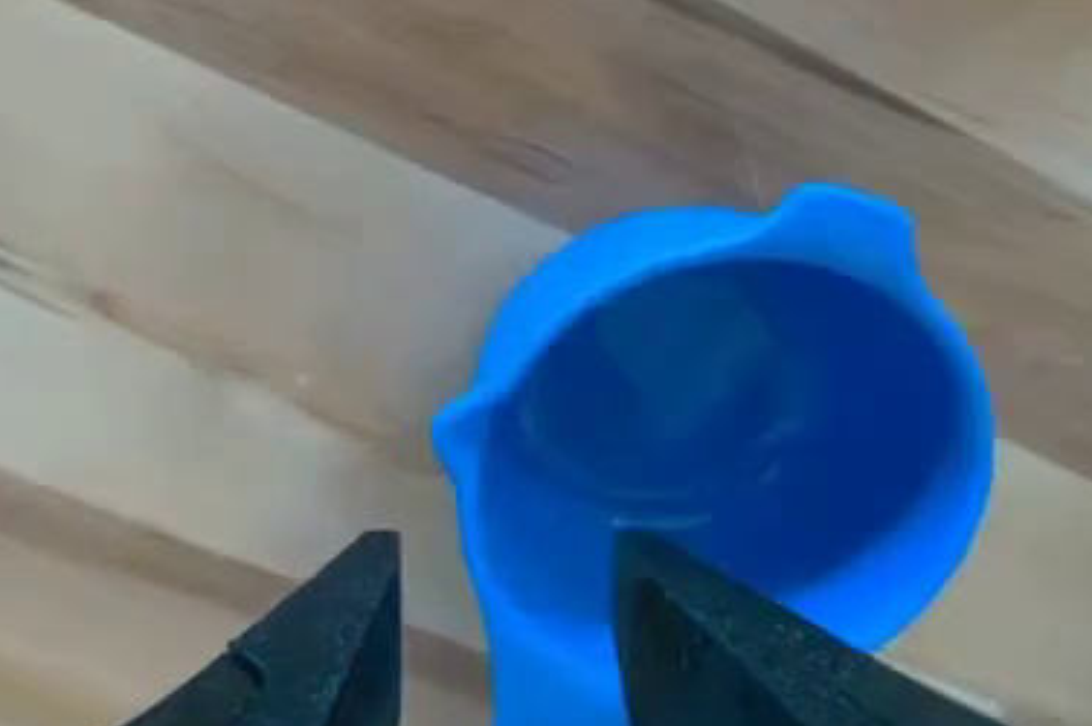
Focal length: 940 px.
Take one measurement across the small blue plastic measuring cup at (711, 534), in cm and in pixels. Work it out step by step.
Physical size ≈ 7.6 cm
Edge pixels: (463, 543), (980, 525)
Apparent size = √((980 − 463)² + (543 − 525)²) = 517 px
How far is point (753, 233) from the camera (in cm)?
12.0
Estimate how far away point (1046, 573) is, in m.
0.20
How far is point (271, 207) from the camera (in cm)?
16.5
